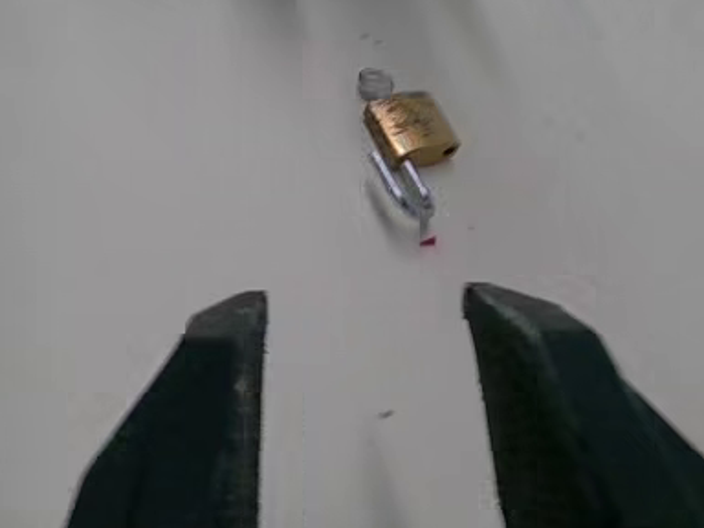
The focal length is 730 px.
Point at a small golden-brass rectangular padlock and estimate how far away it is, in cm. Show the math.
Pixel: (406, 125)
Edge pixels: (392, 94), (428, 166)
Apparent span = sqrt((428 - 392)^2 + (166 - 94)^2) = 80 px
Real span ≈ 2.5 cm
Depth = focal length * real span / apparent span = 730 * 2.5 / 80 = 22.8 cm
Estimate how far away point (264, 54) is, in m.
0.24
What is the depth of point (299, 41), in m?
0.25
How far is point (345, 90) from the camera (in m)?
0.24
